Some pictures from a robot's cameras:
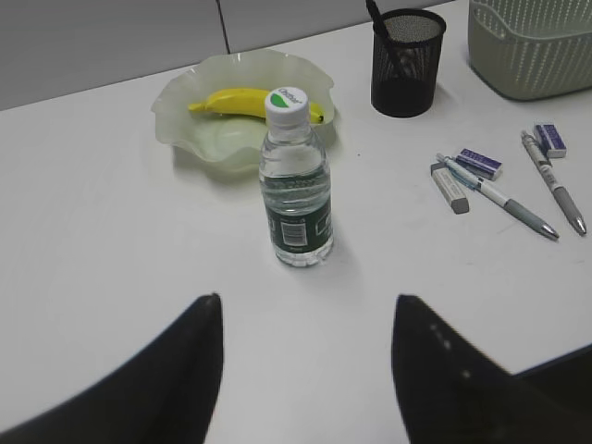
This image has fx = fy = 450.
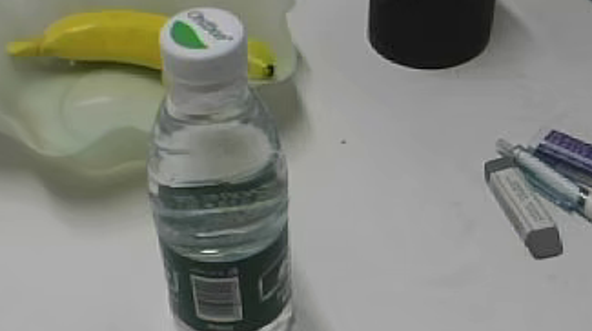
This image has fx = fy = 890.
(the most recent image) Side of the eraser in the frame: right.
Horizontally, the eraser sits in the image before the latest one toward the right.
